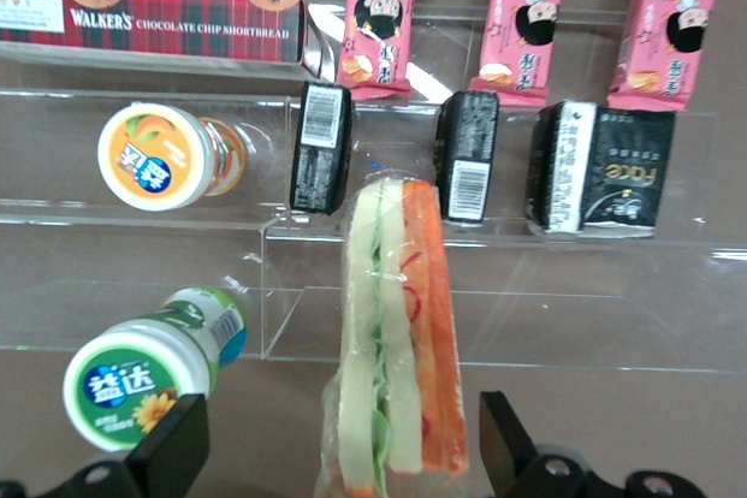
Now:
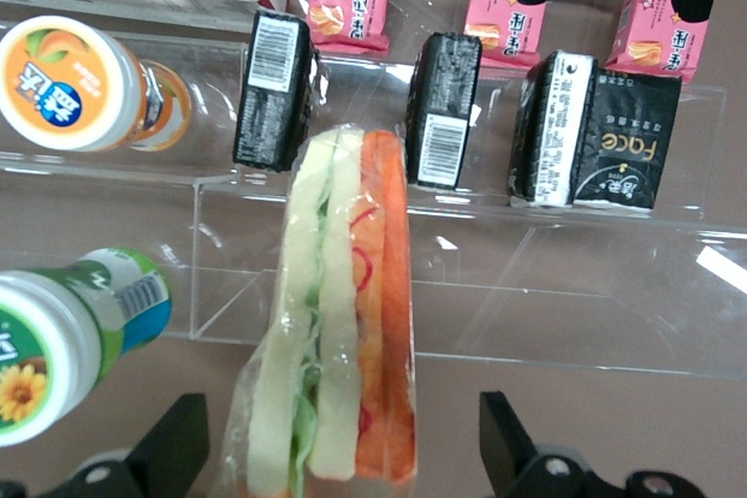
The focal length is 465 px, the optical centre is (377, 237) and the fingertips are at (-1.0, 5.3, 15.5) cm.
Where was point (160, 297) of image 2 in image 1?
[238, 327]
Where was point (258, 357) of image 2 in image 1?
[338, 379]
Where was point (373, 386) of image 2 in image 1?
[430, 400]
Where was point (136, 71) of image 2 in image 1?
[210, 140]
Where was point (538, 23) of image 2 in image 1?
[546, 61]
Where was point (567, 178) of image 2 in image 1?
[577, 208]
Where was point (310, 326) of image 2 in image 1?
[377, 354]
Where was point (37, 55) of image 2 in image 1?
[134, 136]
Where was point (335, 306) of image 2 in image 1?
[394, 336]
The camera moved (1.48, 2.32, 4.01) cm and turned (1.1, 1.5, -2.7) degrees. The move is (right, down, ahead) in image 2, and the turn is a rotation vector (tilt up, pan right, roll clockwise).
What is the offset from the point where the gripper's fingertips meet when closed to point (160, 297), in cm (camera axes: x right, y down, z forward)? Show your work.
Same point in image 1: (238, 327)
Lens distortion: small
With the camera's turn undone = (238, 327) rotated by (-1.1, -1.5, 2.7) degrees = (220, 330)
Disparity in x = 220 - 160 = 60 px
Pixels from centre = 220 - 377 = -157 px
Depth = (focal length * move right - pixels from centre * move ahead) / disparity = (465 * 1.48 - (-157) * 4.01) / 60 = (688.2 - (-629.57)) / 60 = 1317.77 / 60 = 22.0 cm
Right of the camera = (x - centre x) * depth / focal length = (160 - 377) * 22.0 / 465 = -10.3 cm
Down from the camera = (y - centre y) * depth / focal length = (297 - 237) * 22.0 / 465 = 2.8 cm
From the fingertips = (right, down, depth) - fingertips = (-10.3, 2.8, 22.0) - (-1.0, 5.3, 15.5) = (-9.3, -2.5, 6.5) cm
Would closing now pinch that exact spot? no
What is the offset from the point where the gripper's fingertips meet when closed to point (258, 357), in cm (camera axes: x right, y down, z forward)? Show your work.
Same point in image 1: (338, 379)
Lens distortion: small
With the camera's turn undone = (338, 379) rotated by (-1.1, -1.5, 2.7) degrees = (319, 387)
Disparity in x = 319 - 258 = 61 px
Pixels from centre = 319 - 377 = -58 px
Depth = (focal length * move right - pixels from centre * move ahead) / disparity = (465 * 1.48 - (-58) * 4.01) / 61 = (688.2 - (-232.58)) / 61 = 920.78 / 61 = 15.1 cm
Right of the camera = (x - centre x) * depth / focal length = (258 - 377) * 15.1 / 465 = -3.9 cm
Down from the camera = (y - centre y) * depth / focal length = (357 - 237) * 15.1 / 465 = 3.9 cm
From the fingertips = (right, down, depth) - fingertips = (-3.9, 3.9, 15.1) - (-1.0, 5.3, 15.5) = (-2.9, -1.4, -0.4) cm
Would closing now pinch that exact spot? maybe
